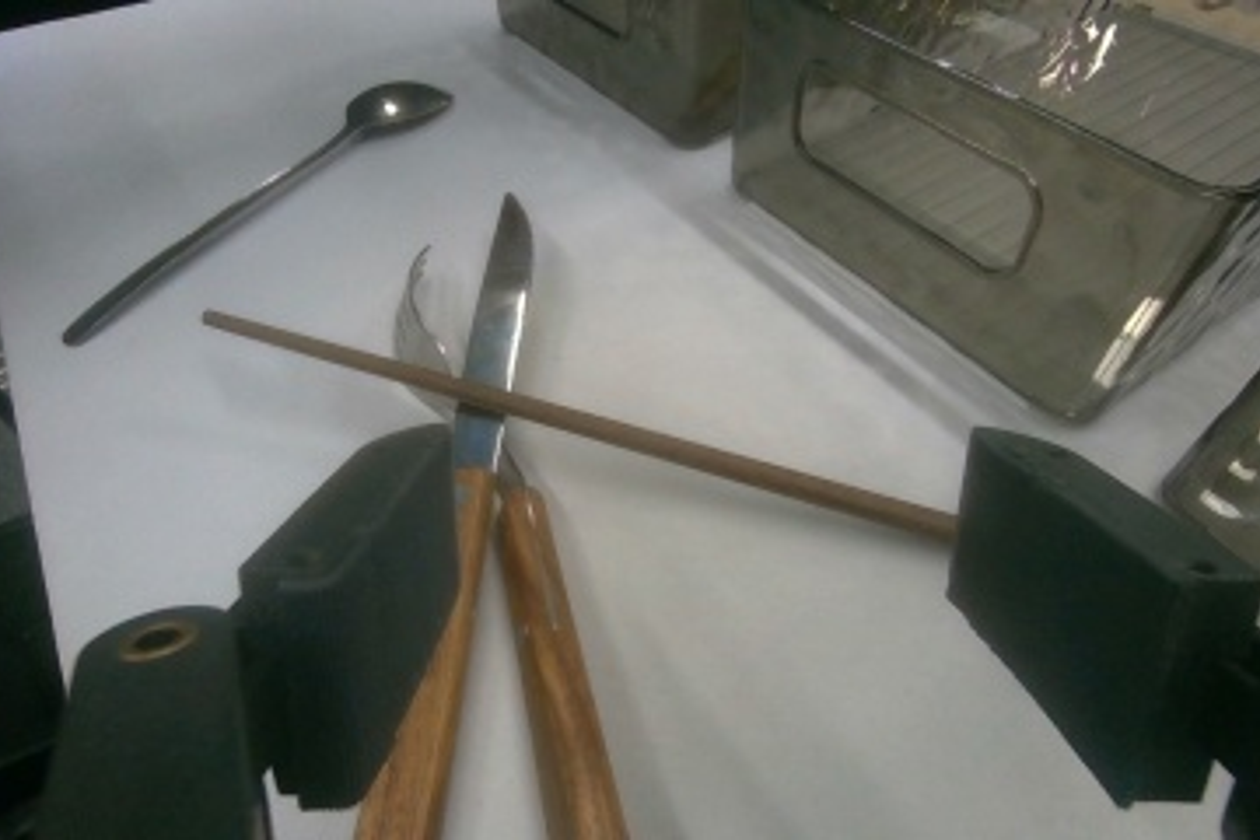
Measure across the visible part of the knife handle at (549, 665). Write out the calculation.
Real size ≈ 1.3 cm
Endpoints: (522, 671), (583, 658)
Apparent size = √((583 - 522)² + (671 - 658)²) = 62 px
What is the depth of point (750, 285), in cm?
25.0
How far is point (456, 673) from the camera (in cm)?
16.0
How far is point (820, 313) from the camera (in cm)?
24.2
